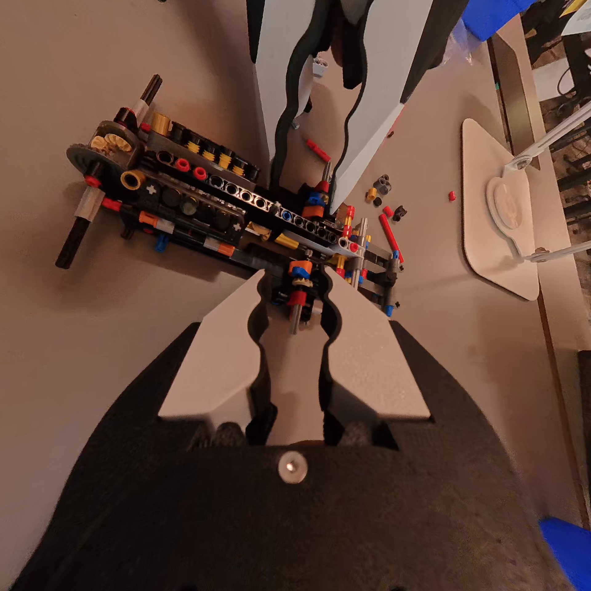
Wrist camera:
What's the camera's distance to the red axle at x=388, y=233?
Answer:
Estimated at 8.8 inches.
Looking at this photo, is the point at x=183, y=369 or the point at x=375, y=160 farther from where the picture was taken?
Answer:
the point at x=375, y=160
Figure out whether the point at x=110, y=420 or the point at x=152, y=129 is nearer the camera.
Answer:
The point at x=110, y=420 sits closer.
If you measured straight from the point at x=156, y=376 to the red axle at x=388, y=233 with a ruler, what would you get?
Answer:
It's about 8.3 inches.
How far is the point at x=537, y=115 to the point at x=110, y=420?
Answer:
Around 29.8 inches.
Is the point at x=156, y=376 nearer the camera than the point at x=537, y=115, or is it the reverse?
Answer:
It looks like the point at x=156, y=376 is nearer.
